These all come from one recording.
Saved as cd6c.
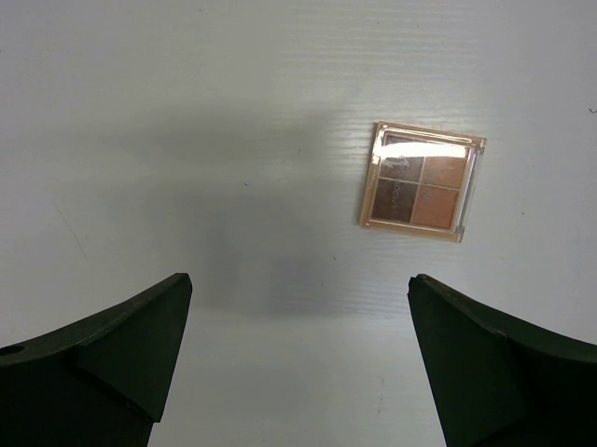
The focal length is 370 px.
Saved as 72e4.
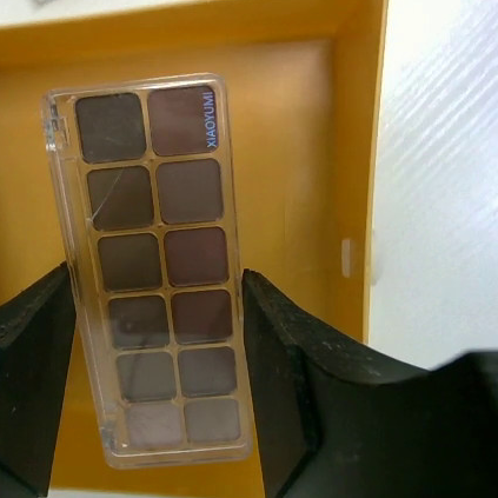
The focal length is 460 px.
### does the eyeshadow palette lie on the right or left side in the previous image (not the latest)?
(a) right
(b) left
a

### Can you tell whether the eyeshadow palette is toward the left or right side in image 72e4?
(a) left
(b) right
a

